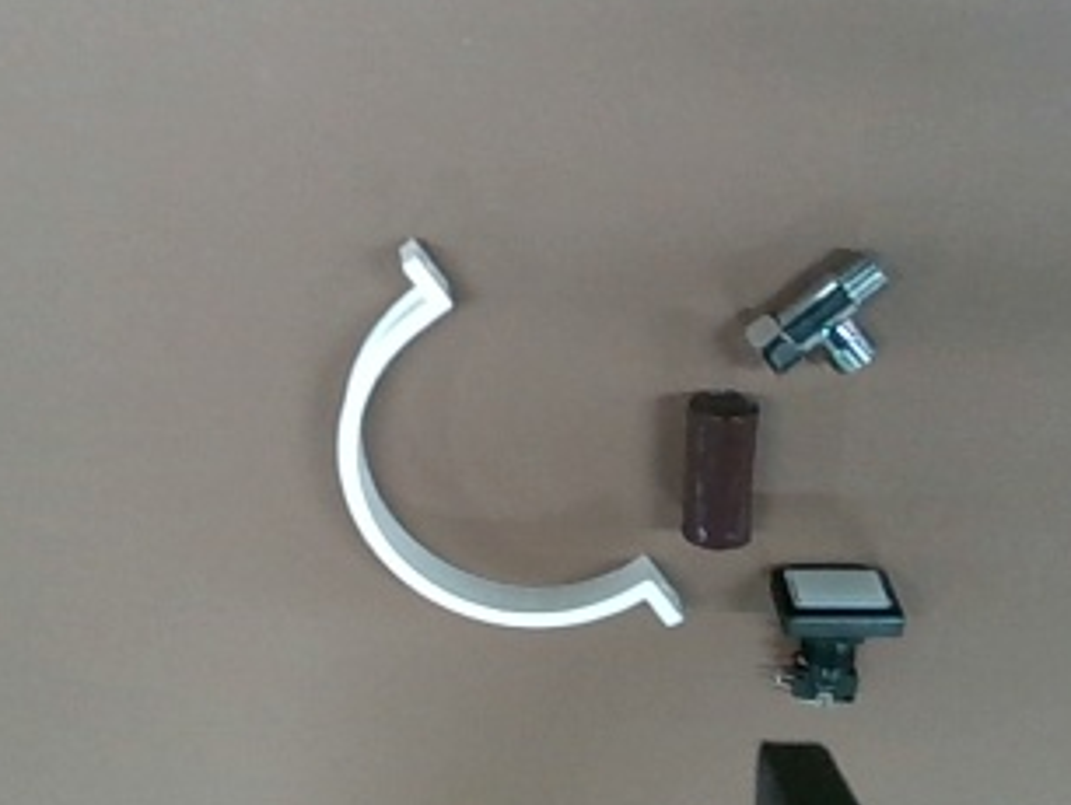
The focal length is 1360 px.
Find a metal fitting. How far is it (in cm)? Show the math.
Position in the image: (824, 327)
Edge pixels: (777, 370), (888, 275)
Span in the image = sqrt((888 - 777)^2 + (370 - 275)^2) = 146 px
Real span ≈ 5.8 cm
Depth = focal length * real span / span in the image = 1360 * 5.8 / 146 = 54.0 cm
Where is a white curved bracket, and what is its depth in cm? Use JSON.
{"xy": [635, 586], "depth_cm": 58.3}
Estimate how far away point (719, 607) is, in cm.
60.5
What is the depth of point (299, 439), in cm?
58.6
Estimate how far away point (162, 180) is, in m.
0.55
